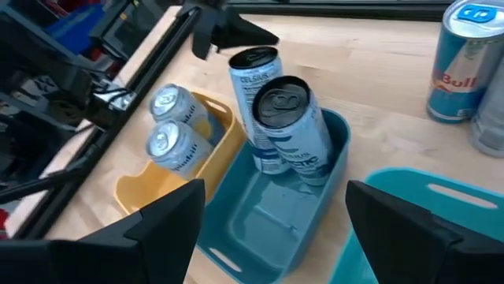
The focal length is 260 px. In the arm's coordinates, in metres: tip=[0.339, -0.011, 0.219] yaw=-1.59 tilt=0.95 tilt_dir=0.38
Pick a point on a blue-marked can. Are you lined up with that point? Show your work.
Blue-marked can: at (286, 110)
Going straight down, the gripper lands at: (359, 244)
Error right in the image ≈ -0.020 m
Error up in the image ≈ 0.093 m
Image right, in the arm's axes = (cos(yaw), sin(yaw)) = (cos(-1.59), sin(-1.59)) = (-0.019, -1.000)
Image up, in the arm's axes = (-sin(yaw), cos(yaw)) = (1.000, -0.019)
Move = error right × image right + error up × image up = -0.020 × (-0.019, -1.000) + 0.093 × (1.000, -0.019) = (0.093, 0.018) m
Goal = tip + move = (0.339, -0.011) + (0.093, 0.018) = (0.432, 0.007) m
Length of the move = √(0.093² + 0.018²) = 0.095 m
Lined up (within 0.02 m)? 0.095 ≥ 0.02, so no
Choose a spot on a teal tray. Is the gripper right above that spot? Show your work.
Teal tray: at (264, 210)
Going straight down, the gripper lands at: (359, 244)
Error right in the image ≈ -0.113 m
Error up in the image ≈ 0.050 m
Image right, in the arm's axes = (cos(yaw), sin(yaw)) = (cos(-1.59), sin(-1.59)) = (-0.019, -1.000)
Image up, in the arm's axes = (-sin(yaw), cos(yaw)) = (1.000, -0.019)
Move = error right × image right + error up × image up = -0.113 × (-0.019, -1.000) + 0.050 × (1.000, -0.019) = (0.052, 0.112) m
Goal = tip + move = (0.339, -0.011) + (0.052, 0.112) = (0.391, 0.101) m
Length of the move = √(0.052² + 0.112²) = 0.123 m
Lined up (within 0.02 m)? 0.123 ≥ 0.02, so no
